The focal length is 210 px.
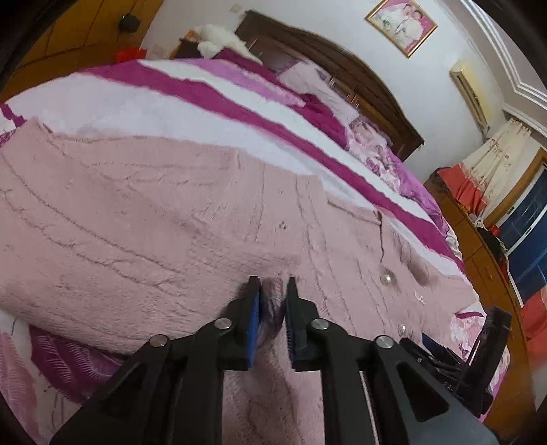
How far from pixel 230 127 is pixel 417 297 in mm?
383

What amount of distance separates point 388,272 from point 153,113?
1.161 feet

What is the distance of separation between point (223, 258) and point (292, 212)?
0.100m

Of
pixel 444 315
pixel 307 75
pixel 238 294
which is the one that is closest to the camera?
pixel 238 294

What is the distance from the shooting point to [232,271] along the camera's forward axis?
0.124m

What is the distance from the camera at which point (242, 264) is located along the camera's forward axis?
130 mm

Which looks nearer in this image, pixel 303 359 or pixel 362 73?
pixel 303 359

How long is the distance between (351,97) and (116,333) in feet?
6.381

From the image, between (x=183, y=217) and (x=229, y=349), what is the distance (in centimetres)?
9.1

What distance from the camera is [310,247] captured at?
187 millimetres

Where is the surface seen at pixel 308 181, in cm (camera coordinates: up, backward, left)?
(5.5, -27.6, -4.6)

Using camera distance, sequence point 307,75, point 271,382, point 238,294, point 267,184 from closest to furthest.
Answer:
point 271,382, point 238,294, point 267,184, point 307,75

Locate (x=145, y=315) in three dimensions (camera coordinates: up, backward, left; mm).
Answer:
(-43, -78, 59)

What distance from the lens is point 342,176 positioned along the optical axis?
41.2cm

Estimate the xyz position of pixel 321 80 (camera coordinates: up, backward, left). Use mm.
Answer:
(1138, -1374, -386)

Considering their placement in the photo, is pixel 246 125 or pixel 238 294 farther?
pixel 246 125

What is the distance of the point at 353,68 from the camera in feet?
4.354

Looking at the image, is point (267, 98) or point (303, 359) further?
point (267, 98)

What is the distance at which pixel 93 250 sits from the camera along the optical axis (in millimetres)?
81

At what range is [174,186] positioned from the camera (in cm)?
14.3

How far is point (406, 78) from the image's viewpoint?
131.3 centimetres

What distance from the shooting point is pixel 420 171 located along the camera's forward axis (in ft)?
6.248

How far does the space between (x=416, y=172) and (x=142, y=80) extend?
8.199ft
